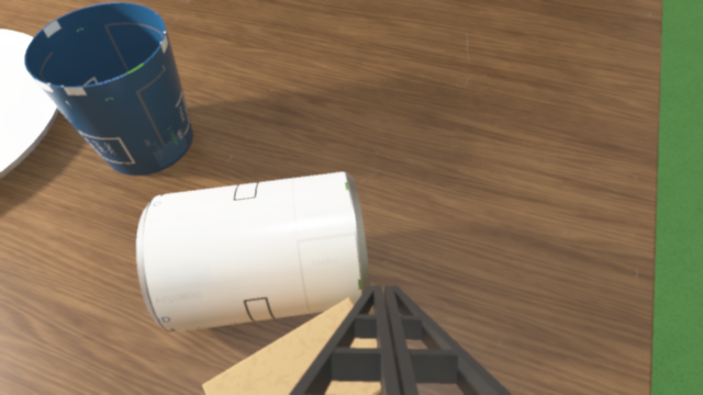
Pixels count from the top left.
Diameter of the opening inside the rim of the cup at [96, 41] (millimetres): 82 millimetres
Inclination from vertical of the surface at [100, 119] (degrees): 6 deg
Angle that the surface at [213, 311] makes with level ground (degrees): 78 deg
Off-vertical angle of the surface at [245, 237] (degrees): 70 deg
